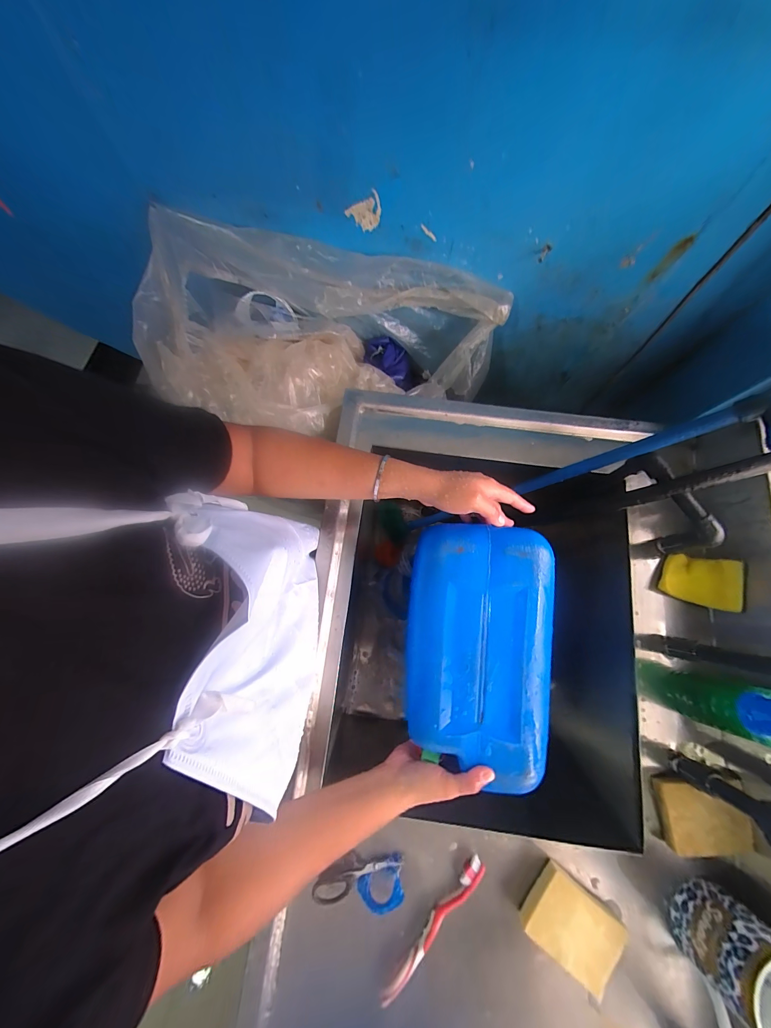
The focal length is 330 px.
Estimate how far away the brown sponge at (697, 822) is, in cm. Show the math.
Edges: (657, 817), (749, 817)
Actual size across the line of sight ~ 11.6 cm
Size in pixels = 749 - 657 = 92 px
Depth = focal length * actual size / size in pixels = 330 * 11.6 / 92 = 41.6 cm
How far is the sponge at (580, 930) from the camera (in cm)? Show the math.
Edges: (531, 889), (616, 967)
Actual size across the line of sight ~ 14.0 cm
Size in pixels = sqrt((616 - 531)**2 + (967 - 889)**2) = 115 px
Depth = focal length * actual size / size in pixels = 330 * 14.0 / 115 = 40.2 cm
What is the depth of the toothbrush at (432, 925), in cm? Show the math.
Edges: (481, 860), (381, 1002)
Actual size across the line of sight ~ 21.2 cm
Size in pixels = sqrt((481 - 381)**2 + (1002 - 860)**2) = 174 px
Depth = focal length * actual size / size in pixels = 330 * 21.2 / 174 = 40.2 cm
